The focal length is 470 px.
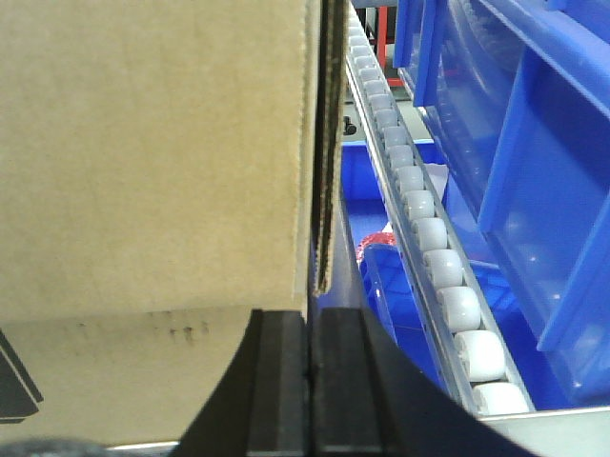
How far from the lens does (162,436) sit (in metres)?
0.248

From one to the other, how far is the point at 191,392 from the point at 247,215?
0.115 meters

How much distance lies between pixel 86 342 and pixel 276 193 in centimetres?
10.9

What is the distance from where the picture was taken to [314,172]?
14.8 centimetres

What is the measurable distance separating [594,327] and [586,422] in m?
0.052

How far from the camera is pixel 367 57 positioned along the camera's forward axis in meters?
0.670

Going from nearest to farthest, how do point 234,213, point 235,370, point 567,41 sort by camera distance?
point 235,370 < point 234,213 < point 567,41

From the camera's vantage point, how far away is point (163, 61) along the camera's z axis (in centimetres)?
12.3

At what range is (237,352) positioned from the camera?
3.64 inches

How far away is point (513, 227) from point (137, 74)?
26.6cm

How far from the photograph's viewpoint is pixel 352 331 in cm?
9.6

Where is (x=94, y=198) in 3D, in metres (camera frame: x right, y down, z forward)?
(-0.064, -0.004, 0.145)

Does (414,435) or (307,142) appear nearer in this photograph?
(414,435)

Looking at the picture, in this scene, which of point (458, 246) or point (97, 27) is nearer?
point (97, 27)

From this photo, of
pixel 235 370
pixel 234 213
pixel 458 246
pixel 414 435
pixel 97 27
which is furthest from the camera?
pixel 458 246

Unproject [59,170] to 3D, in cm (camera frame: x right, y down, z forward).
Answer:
(-7.2, -1.2, 13.9)

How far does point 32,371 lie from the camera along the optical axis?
0.676ft

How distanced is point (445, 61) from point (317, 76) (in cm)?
33.7

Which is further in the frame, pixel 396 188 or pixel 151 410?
pixel 396 188

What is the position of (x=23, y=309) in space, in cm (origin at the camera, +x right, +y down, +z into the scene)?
(-10.5, 3.6, 17.7)

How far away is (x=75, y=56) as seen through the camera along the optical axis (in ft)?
0.394

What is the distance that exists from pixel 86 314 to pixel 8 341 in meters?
0.041

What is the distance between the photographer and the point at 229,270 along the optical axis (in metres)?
0.170
